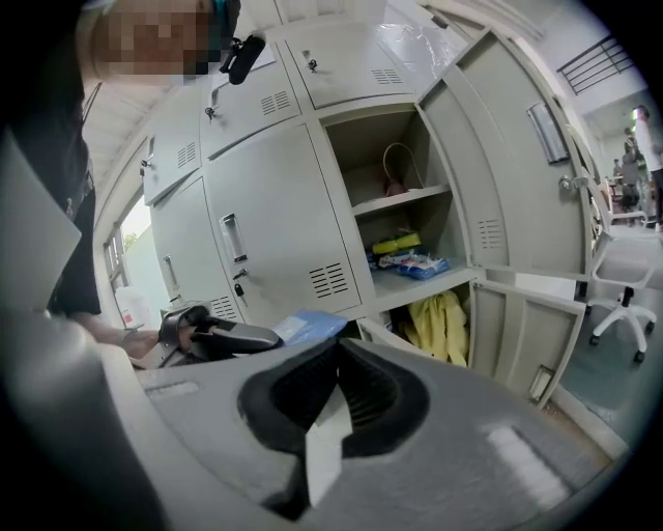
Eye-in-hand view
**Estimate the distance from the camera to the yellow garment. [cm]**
41.1 cm.

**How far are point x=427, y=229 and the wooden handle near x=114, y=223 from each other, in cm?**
This photo doesn't show any wooden handle.

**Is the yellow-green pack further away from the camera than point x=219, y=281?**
Yes.

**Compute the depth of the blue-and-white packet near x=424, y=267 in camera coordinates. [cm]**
35.3 cm.

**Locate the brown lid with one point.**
I can't see the brown lid here.

